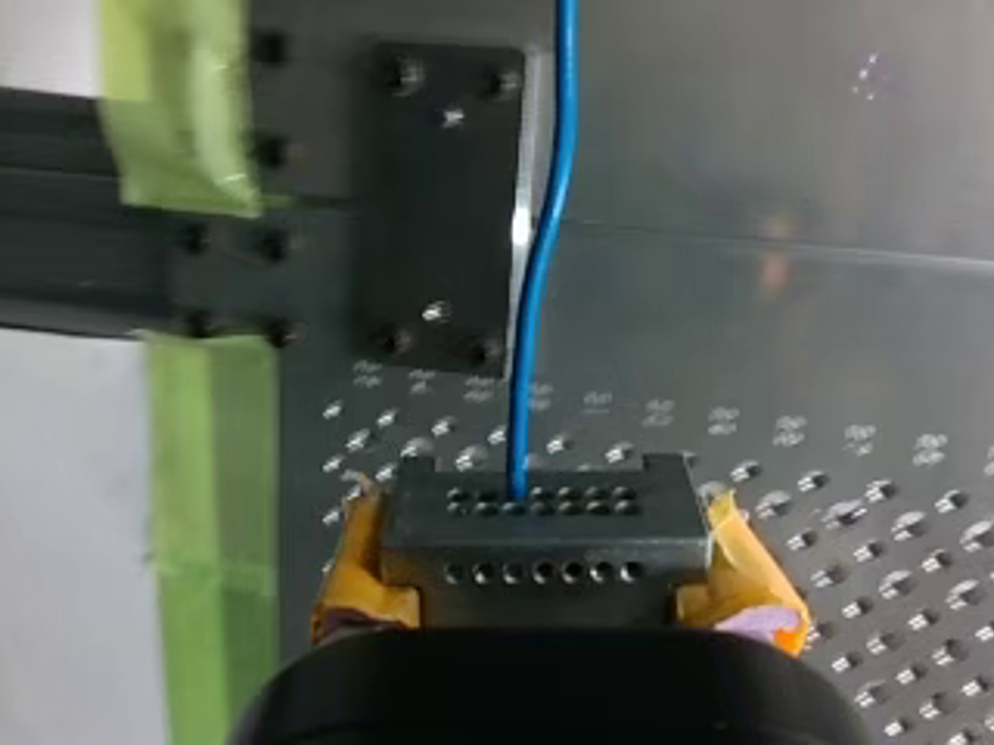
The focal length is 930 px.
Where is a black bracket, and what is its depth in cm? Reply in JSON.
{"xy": [436, 187], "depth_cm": 28.9}
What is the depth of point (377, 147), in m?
0.291
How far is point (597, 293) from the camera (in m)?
0.289
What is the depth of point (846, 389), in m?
0.280
